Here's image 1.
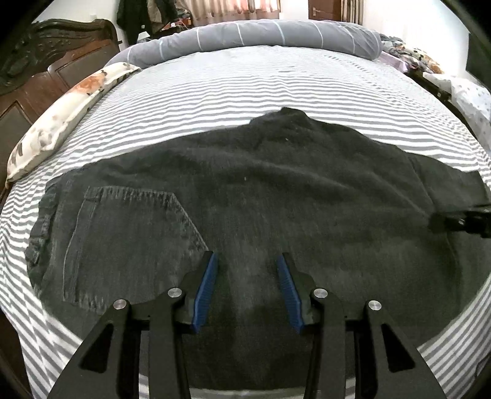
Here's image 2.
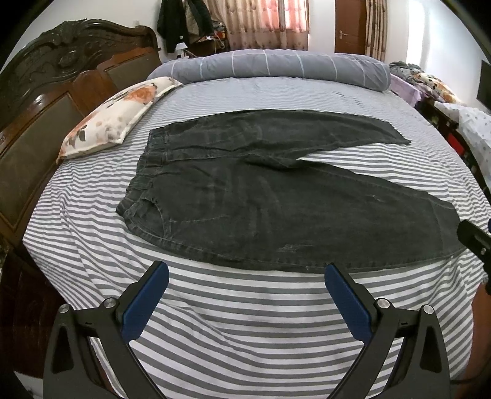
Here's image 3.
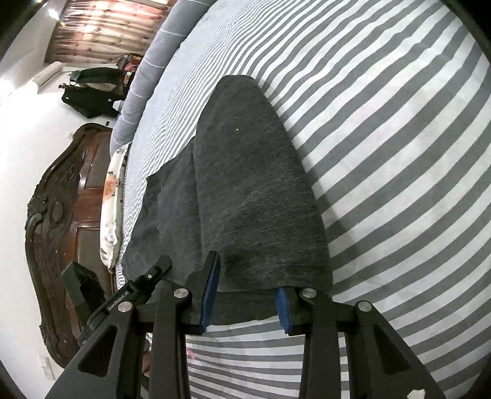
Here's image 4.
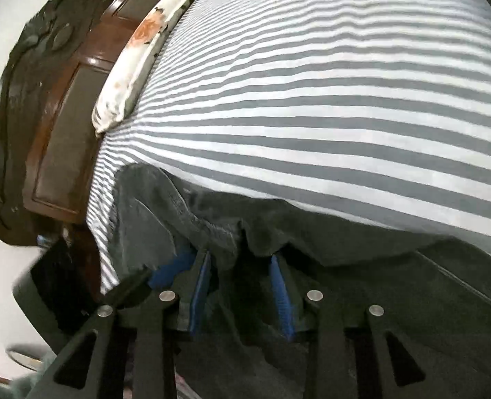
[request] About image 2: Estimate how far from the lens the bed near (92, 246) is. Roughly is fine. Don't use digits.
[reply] twenty-eight centimetres
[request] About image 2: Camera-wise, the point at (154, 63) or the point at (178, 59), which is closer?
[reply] the point at (178, 59)
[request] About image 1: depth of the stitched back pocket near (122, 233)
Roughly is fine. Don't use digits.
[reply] thirteen centimetres
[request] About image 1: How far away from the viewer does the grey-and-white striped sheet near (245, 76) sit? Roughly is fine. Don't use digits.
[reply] thirty-three centimetres
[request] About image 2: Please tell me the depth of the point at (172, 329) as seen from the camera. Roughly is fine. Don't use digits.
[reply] seventeen centimetres
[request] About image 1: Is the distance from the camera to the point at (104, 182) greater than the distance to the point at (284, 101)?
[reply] no
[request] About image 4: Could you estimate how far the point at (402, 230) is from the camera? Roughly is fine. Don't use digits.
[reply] eight centimetres
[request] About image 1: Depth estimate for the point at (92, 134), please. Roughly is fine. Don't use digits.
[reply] twenty-seven centimetres
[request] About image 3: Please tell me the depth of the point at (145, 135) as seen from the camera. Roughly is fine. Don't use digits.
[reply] fifty-seven centimetres
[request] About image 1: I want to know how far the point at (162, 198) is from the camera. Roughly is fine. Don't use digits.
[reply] fifteen centimetres
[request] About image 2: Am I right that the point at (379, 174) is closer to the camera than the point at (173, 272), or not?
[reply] no
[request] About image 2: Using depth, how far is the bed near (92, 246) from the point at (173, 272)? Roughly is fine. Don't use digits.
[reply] twenty centimetres
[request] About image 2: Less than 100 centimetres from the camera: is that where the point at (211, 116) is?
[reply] yes
